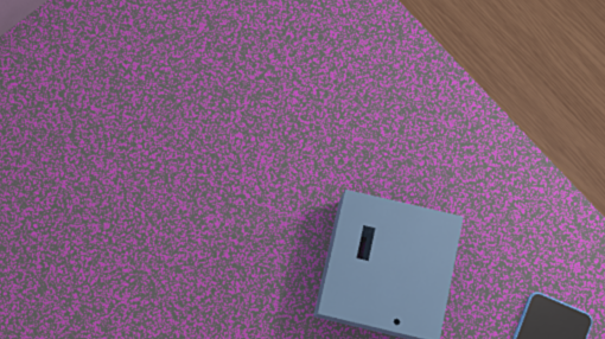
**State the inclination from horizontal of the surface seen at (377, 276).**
around 0°

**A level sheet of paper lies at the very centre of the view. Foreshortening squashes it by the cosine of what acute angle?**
around 14°

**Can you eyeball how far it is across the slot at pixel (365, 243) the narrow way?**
around 13 millimeters

